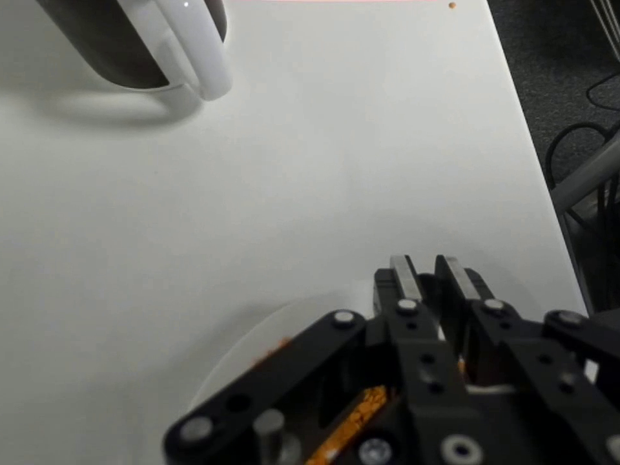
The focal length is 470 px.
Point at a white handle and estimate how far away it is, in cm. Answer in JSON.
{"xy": [213, 75], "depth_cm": 21.6}
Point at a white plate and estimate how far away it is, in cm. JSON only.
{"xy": [285, 323], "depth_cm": 20.2}
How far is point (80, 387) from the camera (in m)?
0.211
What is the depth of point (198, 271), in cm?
23.0
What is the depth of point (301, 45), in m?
0.275
